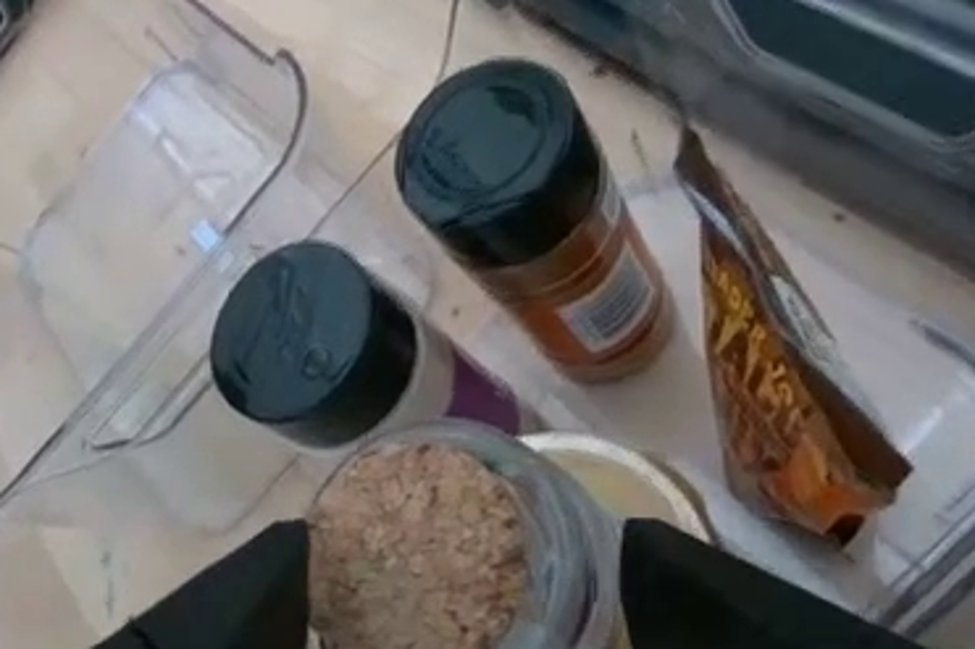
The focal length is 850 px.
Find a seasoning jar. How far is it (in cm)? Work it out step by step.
Position in the image: (503, 174)
Edges: (465, 269), (617, 184)
Apparent size = sqrt((617 - 465)^2 + (269 - 184)^2) = 174 px
Actual size ≈ 4.2 cm
Distance from the camera = focal length * actual size / apparent size = 850 * 4.2 / 174 = 20.5 cm
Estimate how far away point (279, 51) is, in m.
0.398
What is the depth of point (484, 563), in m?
0.094
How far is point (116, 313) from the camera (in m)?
0.398
